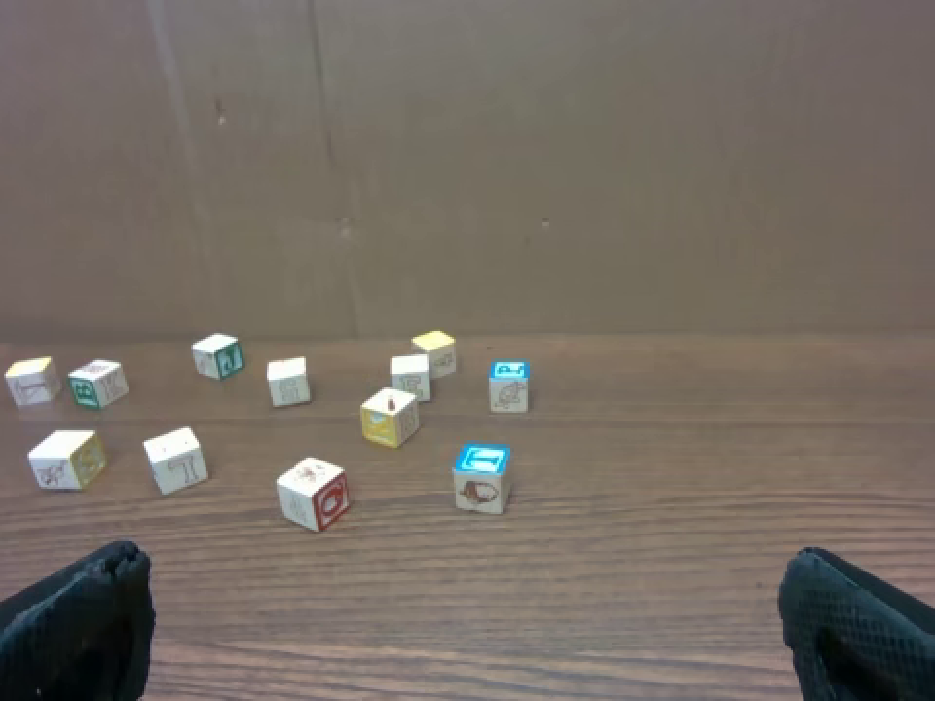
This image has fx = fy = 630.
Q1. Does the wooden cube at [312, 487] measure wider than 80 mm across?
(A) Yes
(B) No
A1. B

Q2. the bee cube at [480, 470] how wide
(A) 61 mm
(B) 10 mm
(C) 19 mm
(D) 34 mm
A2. D

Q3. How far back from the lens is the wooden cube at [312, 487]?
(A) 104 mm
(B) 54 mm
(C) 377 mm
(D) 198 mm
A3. C

